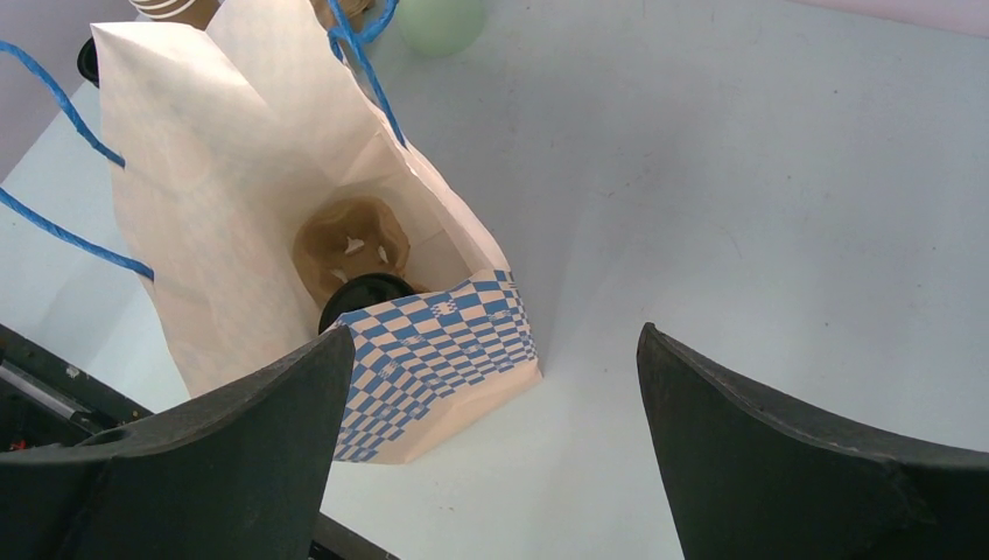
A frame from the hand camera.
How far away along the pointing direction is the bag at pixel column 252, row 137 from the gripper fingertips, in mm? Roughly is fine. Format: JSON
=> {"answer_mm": 250}
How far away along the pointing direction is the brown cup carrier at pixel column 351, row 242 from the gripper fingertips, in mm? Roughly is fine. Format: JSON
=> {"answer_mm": 287}
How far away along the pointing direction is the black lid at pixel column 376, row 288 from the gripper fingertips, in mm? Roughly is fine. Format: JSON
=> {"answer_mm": 167}
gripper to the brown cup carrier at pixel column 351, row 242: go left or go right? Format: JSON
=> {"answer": "left"}
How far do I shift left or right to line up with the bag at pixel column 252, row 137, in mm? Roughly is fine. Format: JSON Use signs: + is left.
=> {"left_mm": 189}
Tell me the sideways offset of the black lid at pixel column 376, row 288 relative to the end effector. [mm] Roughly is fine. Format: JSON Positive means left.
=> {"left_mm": 96}
